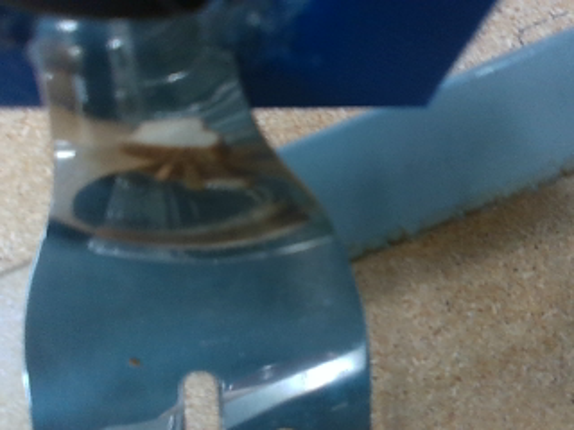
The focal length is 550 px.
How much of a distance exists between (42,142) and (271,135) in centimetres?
6.9

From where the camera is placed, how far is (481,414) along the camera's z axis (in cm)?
14.8

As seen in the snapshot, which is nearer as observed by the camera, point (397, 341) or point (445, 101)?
point (445, 101)

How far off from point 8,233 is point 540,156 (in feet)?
0.473

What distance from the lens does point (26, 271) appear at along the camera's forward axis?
161 mm

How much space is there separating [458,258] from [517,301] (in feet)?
0.063

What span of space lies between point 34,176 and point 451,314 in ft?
0.414

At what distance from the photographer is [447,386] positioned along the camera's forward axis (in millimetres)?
149

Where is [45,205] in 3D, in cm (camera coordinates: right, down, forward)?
(-7.4, -0.2, 16.3)

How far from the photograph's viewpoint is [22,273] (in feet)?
0.527

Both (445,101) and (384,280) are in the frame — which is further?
(384,280)

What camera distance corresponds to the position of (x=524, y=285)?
0.493ft

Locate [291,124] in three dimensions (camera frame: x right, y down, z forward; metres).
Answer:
(-0.001, -0.026, 0.159)

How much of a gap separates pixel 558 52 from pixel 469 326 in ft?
0.266

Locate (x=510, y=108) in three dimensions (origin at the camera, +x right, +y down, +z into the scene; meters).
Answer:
(0.037, -0.018, 0.095)

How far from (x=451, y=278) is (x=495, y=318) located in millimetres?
16

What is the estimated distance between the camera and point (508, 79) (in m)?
0.095

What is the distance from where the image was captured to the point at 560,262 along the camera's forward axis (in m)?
0.150

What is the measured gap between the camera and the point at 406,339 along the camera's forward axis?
0.496 feet

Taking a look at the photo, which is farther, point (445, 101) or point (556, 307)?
point (556, 307)

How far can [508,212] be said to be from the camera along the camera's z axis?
15.2 cm
